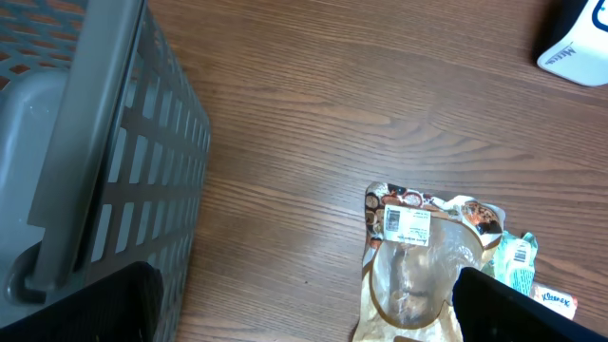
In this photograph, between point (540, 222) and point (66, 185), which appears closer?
point (66, 185)

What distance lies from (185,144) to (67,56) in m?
0.188

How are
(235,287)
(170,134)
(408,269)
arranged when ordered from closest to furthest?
(170,134) → (408,269) → (235,287)

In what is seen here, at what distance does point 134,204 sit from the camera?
159 millimetres

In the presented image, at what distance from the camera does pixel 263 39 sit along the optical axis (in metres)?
0.390

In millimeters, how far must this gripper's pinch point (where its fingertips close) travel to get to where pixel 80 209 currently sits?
79

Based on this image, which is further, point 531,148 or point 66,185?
point 531,148

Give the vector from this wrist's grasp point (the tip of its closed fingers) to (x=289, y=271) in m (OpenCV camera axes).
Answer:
(-0.018, 0.084, 0.272)

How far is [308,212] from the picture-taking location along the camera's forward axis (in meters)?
0.373

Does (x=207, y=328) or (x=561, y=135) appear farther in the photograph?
(x=561, y=135)

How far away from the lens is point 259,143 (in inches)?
14.92

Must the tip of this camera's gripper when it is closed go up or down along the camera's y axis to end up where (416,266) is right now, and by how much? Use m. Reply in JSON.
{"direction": "down", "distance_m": 0.070}

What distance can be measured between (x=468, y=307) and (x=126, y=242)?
15.3cm

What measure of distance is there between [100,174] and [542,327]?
135mm

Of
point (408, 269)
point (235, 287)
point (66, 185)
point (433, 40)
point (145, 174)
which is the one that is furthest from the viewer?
point (433, 40)

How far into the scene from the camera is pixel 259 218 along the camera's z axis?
0.372 m

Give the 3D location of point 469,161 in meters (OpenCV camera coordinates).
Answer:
(0.204, -0.014, 0.382)

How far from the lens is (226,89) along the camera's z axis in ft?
1.261

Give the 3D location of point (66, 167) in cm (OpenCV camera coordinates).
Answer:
(-8.1, -0.2, 10.4)

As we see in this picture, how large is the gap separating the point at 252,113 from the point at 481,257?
304 millimetres

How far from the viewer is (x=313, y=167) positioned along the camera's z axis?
0.378 metres

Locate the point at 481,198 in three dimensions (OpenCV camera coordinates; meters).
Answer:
(0.217, 0.032, 0.378)

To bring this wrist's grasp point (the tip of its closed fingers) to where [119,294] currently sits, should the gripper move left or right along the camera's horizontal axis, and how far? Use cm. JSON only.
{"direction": "left", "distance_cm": 4.7}

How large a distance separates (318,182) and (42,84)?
0.342 meters

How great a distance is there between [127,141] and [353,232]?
0.284m

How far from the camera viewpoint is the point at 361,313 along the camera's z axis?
36.4cm

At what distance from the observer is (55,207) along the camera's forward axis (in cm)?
10.2
